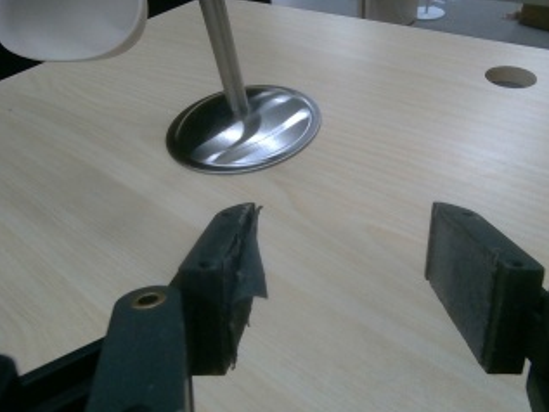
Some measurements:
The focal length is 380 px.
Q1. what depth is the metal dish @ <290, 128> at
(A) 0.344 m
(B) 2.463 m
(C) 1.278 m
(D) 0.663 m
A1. A

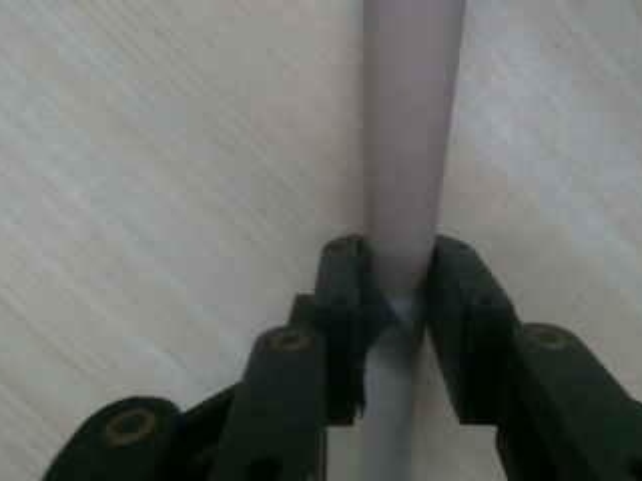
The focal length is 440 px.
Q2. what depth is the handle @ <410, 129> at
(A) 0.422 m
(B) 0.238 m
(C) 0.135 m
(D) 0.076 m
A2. D

